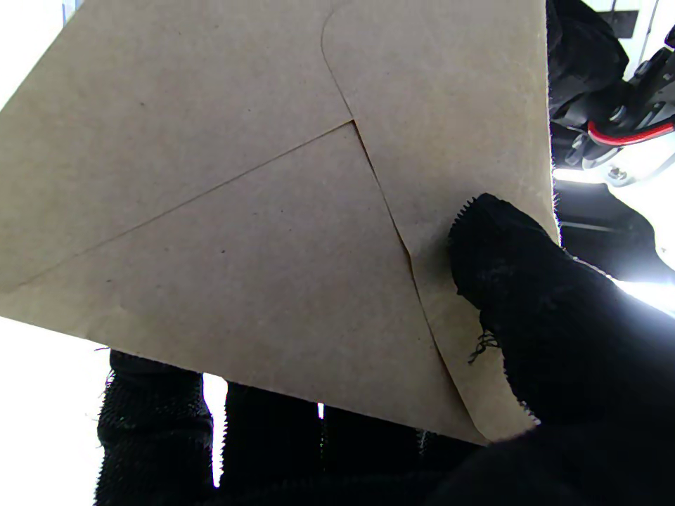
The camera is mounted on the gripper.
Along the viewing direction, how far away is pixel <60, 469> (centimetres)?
39.0 centimetres
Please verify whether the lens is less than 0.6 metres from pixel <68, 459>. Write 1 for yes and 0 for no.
1
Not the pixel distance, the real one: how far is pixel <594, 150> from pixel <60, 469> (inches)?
21.4 inches
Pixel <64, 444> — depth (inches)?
15.3 inches
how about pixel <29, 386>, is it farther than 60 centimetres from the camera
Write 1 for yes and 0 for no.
0
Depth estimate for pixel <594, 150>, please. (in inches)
9.3 inches
